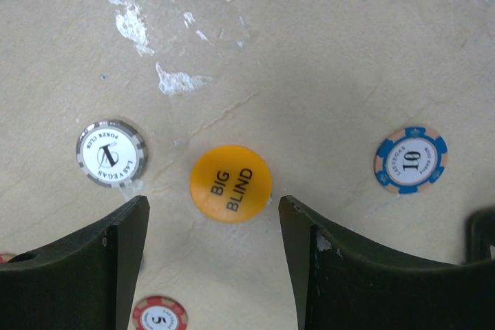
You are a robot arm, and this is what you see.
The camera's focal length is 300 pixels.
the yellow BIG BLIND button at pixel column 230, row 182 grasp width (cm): 4.8
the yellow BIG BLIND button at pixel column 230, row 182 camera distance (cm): 17.7
